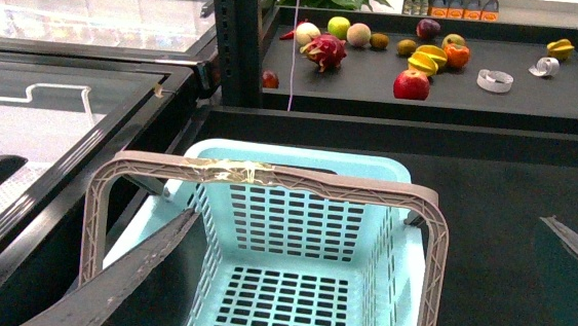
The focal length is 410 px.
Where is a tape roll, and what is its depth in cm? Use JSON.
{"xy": [498, 82], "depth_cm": 126.1}
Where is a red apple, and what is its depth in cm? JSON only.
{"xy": [412, 83], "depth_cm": 110.5}
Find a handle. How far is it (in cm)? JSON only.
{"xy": [345, 188], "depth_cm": 30.8}
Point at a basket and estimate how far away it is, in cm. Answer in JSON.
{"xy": [318, 296], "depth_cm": 59.8}
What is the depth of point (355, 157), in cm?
56.7
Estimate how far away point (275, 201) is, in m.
0.596
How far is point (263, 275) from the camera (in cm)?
62.2
